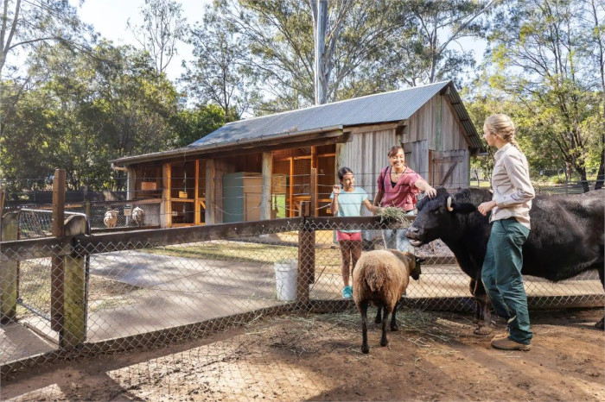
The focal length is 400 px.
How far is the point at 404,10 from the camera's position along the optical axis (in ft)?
81.3

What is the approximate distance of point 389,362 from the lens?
3213 millimetres

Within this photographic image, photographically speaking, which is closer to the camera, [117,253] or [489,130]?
[489,130]

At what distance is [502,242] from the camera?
3.42 m

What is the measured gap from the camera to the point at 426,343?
3.65 meters

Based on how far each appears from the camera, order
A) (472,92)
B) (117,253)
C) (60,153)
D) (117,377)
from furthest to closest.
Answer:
(472,92), (60,153), (117,253), (117,377)

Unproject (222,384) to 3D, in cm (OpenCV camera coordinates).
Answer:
(-58, 132, 285)

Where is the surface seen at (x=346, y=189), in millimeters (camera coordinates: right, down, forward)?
(586, -157, 5312)

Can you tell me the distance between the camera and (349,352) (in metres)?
3.42

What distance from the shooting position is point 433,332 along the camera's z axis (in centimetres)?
396

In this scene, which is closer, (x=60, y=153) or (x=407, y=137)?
(x=407, y=137)

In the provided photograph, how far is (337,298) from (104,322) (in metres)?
2.61

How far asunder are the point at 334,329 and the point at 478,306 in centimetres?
155

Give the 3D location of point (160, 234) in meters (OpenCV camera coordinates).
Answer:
(-1.32, 0.31, 3.66)

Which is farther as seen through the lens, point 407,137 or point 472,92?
point 472,92

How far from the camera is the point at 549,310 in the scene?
481 cm

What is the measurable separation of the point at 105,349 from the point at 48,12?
26.7 meters

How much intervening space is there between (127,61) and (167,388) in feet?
97.8

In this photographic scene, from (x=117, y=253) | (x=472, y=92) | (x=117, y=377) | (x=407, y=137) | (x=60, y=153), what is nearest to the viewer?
(x=117, y=377)

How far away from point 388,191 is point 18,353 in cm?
402

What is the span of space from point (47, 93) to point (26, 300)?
25.3 meters

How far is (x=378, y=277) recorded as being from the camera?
11.2 ft

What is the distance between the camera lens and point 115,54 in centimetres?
2739
